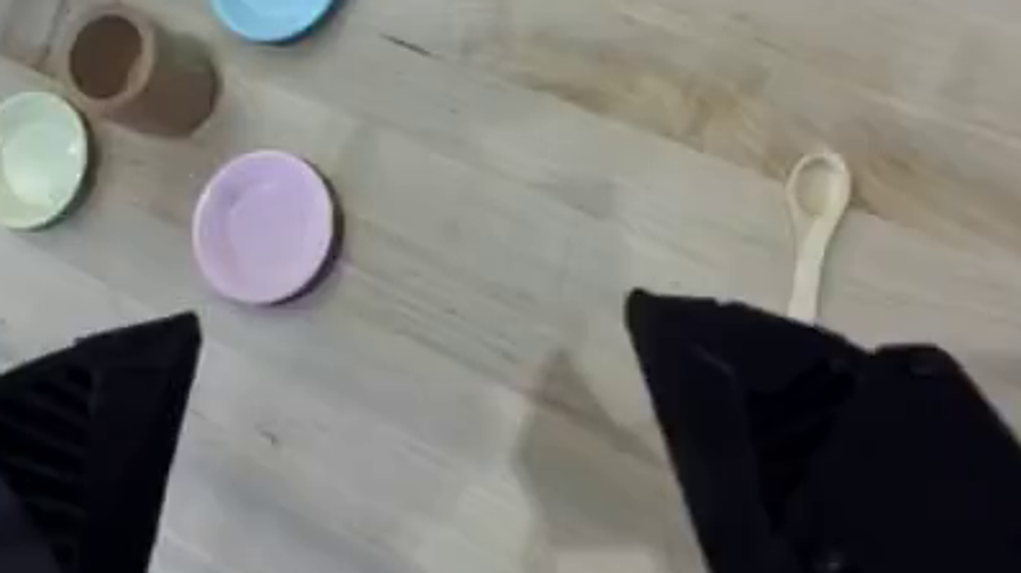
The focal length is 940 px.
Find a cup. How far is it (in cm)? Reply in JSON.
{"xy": [131, 62], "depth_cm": 49.0}
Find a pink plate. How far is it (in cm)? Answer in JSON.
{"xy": [259, 223], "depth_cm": 48.3}
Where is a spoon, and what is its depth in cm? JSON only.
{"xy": [812, 223], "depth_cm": 40.2}
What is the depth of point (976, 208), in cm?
38.7
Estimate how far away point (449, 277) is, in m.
0.454
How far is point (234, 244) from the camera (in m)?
0.486
